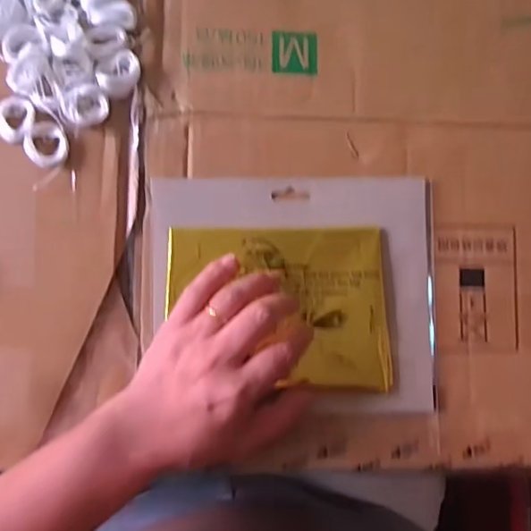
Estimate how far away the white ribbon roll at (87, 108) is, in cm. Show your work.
Endpoints: (60, 105), (109, 105)
Real size ≈ 3.3 cm
Size in pixels = 109 − 60 = 49 px
Focal length ≈ 530 px
Distance = focal length × real size / size in pixels = 530 × 3.3 / 49 = 35.7 cm
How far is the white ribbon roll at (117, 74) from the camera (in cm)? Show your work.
Endpoints: (99, 87), (139, 63)
Real size ≈ 3.2 cm
Size in pixels = √((139 − 99)² + (87 − 63)²) = 47 px
Distance = focal length × real size / size in pixels = 530 × 3.2 / 47 = 36.1 cm
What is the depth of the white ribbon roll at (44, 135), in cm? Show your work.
Endpoints: (45, 121), (45, 168)
Real size ≈ 3.2 cm
Size in pixels = 168 − 121 = 47 px
Distance = focal length × real size / size in pixels = 530 × 3.2 / 47 = 36.1 cm
